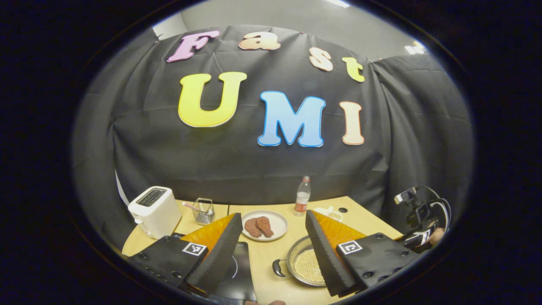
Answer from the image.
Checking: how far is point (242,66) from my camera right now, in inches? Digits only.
20.9
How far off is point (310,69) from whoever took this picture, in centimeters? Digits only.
58.5
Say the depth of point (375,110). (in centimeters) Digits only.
69.1
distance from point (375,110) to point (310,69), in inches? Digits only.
22.0
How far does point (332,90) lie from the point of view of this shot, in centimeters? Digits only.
62.5
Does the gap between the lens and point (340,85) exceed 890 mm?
No
